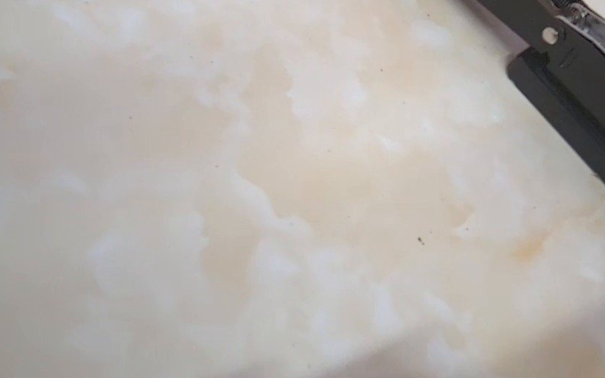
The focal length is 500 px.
### how far away is point <544, 317> from the camera in this shot
[cm] Number only.
14.2

### How far from point <472, 130> is point <317, 361> in cm? Number only.
9.1

### Between point <563, 368> and point <590, 138>, which is further from where the shot was taken?
point <590, 138>

